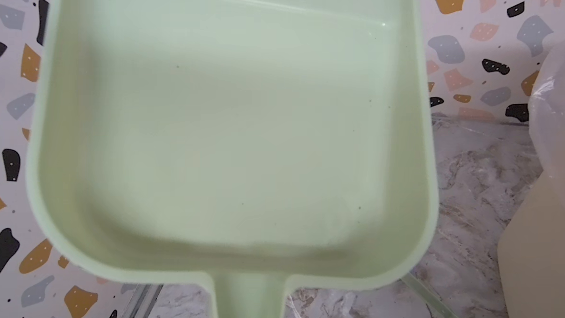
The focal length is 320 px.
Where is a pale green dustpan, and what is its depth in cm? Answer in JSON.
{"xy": [223, 115], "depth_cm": 12.6}
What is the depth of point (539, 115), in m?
0.247
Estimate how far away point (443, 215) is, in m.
0.454
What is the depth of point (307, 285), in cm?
8.9
